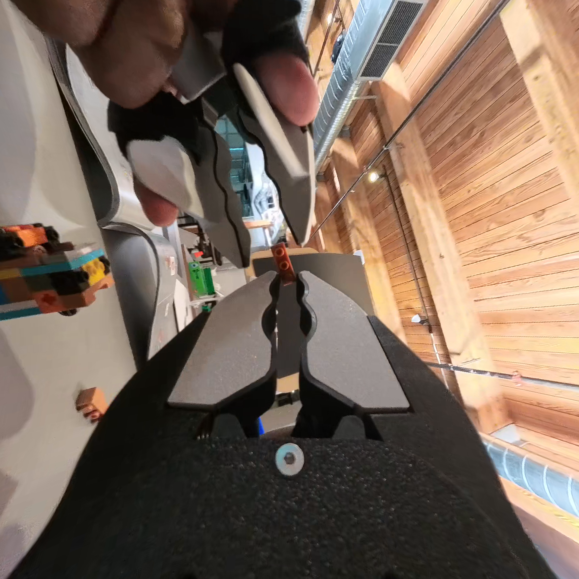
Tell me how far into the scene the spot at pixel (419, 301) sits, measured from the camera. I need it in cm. 337.4 centimeters.
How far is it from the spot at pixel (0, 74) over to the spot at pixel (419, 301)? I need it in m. ~3.803 meters
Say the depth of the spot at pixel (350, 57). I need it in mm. 2474 millimeters from the camera.
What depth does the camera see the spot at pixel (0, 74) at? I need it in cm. 12.5 centimeters or so.
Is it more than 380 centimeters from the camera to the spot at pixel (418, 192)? no
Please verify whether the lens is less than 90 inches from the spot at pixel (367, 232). no
